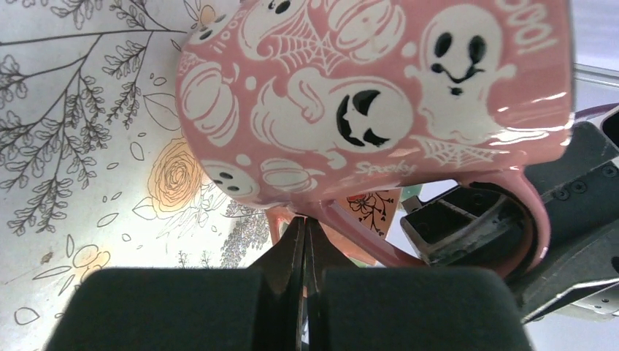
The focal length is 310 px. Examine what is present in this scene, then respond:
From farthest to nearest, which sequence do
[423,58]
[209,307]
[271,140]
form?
[271,140] > [423,58] > [209,307]

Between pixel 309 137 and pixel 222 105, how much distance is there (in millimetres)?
29

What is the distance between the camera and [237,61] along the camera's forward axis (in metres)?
0.096

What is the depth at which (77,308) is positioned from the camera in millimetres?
31

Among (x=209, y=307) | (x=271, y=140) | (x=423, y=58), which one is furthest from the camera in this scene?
(x=271, y=140)

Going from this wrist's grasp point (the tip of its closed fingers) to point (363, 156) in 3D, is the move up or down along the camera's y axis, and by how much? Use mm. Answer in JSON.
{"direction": "up", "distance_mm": 26}

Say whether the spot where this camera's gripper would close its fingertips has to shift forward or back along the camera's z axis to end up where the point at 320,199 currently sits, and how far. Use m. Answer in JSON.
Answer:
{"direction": "back", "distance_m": 0.032}

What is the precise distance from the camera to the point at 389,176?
0.103 m

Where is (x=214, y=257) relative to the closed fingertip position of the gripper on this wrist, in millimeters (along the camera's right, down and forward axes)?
(-63, 34, 62)

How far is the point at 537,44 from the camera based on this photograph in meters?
0.068

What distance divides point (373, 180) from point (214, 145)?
54 mm

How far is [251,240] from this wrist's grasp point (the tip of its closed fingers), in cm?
13.2

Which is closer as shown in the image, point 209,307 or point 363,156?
point 209,307

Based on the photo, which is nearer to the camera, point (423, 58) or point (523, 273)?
point (423, 58)

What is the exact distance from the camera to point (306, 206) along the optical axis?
0.120 meters

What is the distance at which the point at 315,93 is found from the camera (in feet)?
0.293

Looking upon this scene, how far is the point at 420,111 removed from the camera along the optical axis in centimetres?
8.5

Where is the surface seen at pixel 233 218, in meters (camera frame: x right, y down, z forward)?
(-0.055, 0.028, 0.222)

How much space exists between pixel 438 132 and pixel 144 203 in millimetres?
119

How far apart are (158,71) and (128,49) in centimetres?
1.5

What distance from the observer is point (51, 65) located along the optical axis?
0.084 m

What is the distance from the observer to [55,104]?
0.290 ft

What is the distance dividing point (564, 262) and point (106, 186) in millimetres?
164

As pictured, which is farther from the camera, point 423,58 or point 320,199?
point 320,199

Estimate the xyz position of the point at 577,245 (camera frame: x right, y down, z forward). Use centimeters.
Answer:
(10.0, 2.5, 11.7)

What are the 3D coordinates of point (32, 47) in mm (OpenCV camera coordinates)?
(-71, -34, 79)

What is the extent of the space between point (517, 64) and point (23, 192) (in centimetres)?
13.3
